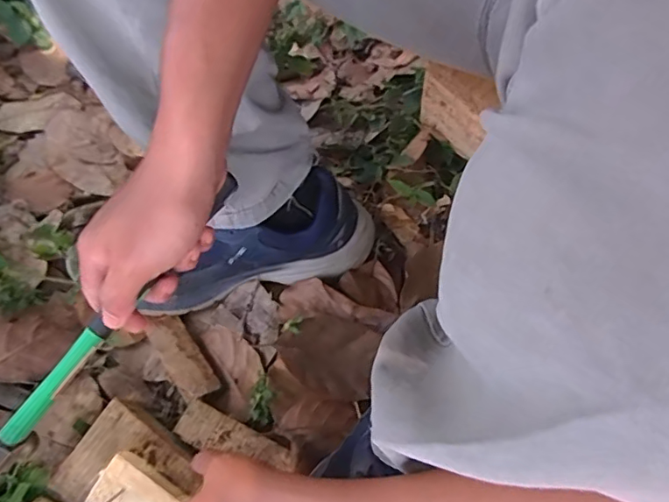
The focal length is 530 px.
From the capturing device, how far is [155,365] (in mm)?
513

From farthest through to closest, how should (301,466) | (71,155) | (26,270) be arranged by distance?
(71,155) → (26,270) → (301,466)

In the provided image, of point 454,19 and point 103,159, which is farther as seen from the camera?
point 103,159

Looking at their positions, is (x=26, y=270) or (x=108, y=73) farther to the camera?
(x=26, y=270)

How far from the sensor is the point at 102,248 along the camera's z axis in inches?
12.65

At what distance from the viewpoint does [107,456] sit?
1.443 ft

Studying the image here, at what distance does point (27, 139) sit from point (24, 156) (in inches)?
0.91

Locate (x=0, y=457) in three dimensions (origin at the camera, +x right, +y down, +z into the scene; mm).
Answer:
(-219, 137, 349)

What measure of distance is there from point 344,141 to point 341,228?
173mm

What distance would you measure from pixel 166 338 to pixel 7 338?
13.4 cm

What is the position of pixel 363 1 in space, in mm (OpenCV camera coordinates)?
(23, -189, 419)

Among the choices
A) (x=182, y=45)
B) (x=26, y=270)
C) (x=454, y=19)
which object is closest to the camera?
(x=182, y=45)

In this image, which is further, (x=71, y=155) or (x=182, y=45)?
(x=71, y=155)

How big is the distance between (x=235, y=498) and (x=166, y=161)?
0.220 m

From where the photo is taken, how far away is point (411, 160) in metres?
0.584

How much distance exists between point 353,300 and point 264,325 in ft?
0.303

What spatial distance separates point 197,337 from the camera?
0.531m

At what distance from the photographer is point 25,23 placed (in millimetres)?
701

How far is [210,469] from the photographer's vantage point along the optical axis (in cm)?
38.1

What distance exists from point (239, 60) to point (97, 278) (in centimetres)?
16.0

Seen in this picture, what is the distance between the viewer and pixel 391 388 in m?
0.286

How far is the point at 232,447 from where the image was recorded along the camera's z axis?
44.9 cm

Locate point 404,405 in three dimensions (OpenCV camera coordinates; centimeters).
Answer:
(3.4, 7.7, 25.7)
